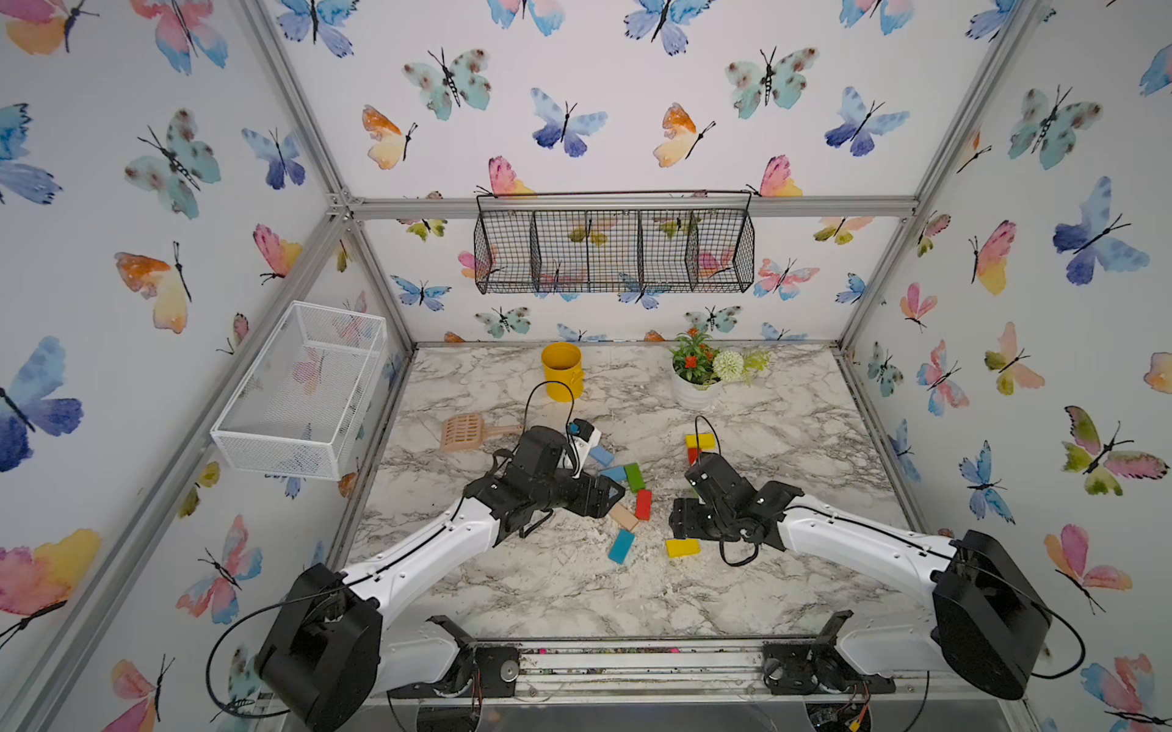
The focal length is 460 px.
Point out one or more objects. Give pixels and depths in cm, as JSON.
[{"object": "teal block", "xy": [621, 547], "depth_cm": 89.0}, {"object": "dark green block", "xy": [635, 482], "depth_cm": 97.6}, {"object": "yellow cup", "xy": [564, 366], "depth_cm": 105.7}, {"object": "pink plastic scoop", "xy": [461, 432], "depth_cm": 103.7}]
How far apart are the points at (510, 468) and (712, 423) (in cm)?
57.6
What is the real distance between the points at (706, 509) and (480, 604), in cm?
44.0
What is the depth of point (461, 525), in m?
0.544
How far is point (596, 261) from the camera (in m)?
1.031
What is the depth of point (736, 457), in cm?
101.6
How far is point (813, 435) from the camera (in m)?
1.059
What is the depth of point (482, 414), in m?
1.092
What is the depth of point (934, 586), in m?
0.434
